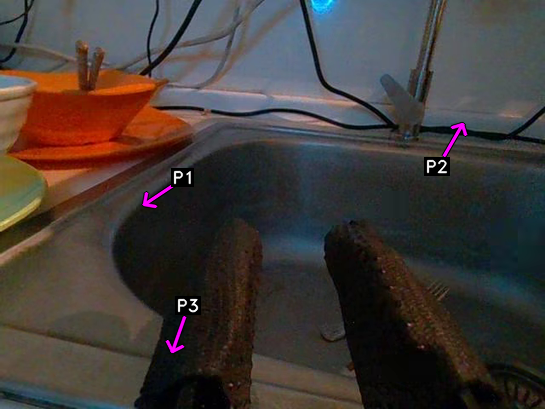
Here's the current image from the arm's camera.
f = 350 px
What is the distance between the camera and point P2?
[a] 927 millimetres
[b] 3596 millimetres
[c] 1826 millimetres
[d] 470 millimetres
[d] 470 millimetres
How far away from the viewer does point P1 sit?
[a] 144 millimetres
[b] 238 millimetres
[b] 238 millimetres
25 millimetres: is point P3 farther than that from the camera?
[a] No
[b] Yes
[b] Yes
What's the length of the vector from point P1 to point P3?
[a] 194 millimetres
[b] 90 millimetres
[a] 194 millimetres
